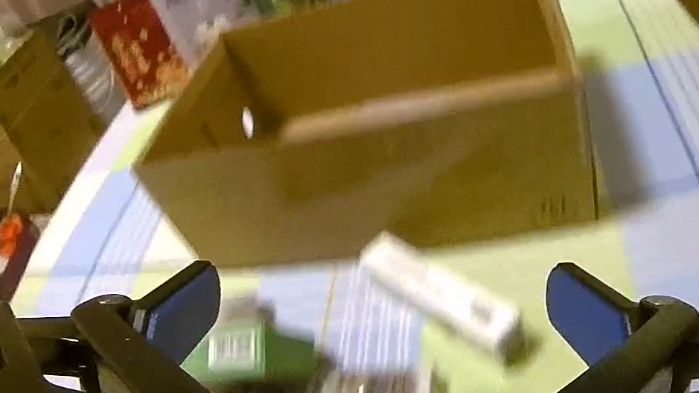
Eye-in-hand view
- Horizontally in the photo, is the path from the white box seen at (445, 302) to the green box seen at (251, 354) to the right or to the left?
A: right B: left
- B
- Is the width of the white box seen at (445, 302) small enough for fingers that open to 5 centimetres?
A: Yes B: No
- A
